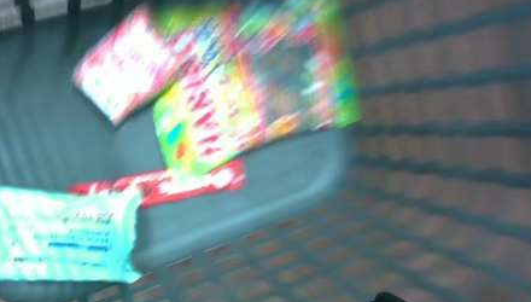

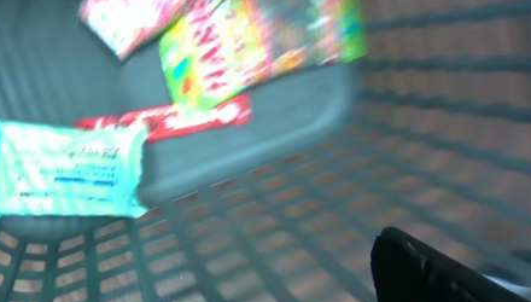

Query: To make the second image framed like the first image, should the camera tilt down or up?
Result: up
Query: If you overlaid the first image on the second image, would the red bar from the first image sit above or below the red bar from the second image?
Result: below
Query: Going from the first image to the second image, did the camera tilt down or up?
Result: down
